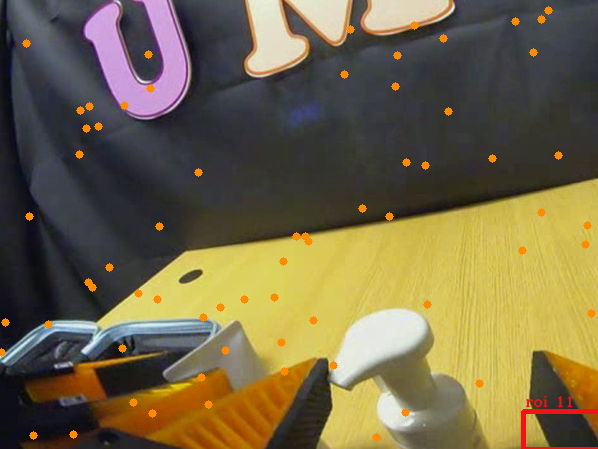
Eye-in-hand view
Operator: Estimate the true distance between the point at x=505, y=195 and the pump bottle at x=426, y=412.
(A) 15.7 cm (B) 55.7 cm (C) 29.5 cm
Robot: (B) 55.7 cm
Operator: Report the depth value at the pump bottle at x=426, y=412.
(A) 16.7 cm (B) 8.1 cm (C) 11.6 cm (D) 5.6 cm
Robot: (A) 16.7 cm
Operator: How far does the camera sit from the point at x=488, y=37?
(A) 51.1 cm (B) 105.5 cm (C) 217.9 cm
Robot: (A) 51.1 cm
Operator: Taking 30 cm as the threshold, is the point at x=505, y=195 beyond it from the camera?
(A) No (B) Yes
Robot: (B) Yes
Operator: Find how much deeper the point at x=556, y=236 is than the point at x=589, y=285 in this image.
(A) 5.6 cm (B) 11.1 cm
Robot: (B) 11.1 cm
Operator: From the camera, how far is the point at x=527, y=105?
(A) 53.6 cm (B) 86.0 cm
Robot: (A) 53.6 cm
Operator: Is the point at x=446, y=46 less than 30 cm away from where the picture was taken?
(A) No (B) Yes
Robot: (A) No
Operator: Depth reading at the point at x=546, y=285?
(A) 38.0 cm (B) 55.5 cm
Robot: (A) 38.0 cm
